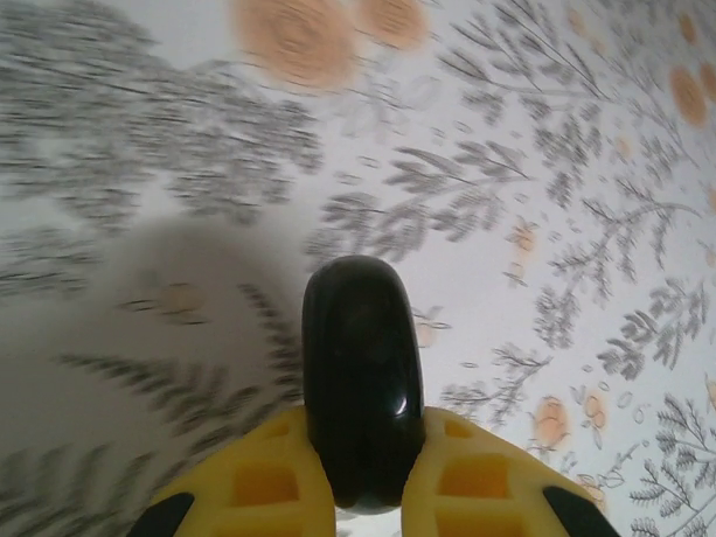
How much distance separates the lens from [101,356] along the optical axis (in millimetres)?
101

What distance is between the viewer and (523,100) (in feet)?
0.638

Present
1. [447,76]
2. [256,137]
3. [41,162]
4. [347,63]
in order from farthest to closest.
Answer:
[447,76], [347,63], [256,137], [41,162]

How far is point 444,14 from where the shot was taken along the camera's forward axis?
0.179 meters

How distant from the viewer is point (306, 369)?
7.4 cm

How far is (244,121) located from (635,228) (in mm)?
192

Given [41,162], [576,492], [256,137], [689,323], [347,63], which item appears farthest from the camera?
[689,323]

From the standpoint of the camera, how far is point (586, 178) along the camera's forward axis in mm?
207

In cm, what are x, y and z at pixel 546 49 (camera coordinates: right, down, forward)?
(8.7, -10.2, 21.0)

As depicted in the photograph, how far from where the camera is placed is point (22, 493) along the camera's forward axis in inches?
3.55

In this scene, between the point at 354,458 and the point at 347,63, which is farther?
the point at 347,63

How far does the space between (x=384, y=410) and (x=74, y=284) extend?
77 mm

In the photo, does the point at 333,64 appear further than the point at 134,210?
Yes

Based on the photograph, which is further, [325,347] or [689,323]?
[689,323]

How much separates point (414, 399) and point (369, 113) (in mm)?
108

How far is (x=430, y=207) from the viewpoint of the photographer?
0.157 metres

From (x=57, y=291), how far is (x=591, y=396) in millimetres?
186

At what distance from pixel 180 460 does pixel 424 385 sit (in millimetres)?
73

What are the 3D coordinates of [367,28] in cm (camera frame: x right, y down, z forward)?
(0.3, -8.4, 15.8)

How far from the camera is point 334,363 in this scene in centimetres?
7.0

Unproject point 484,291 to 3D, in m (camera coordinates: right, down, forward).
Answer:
(0.045, 0.008, 0.162)

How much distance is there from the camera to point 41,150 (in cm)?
10.3

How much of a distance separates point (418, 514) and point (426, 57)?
0.522ft
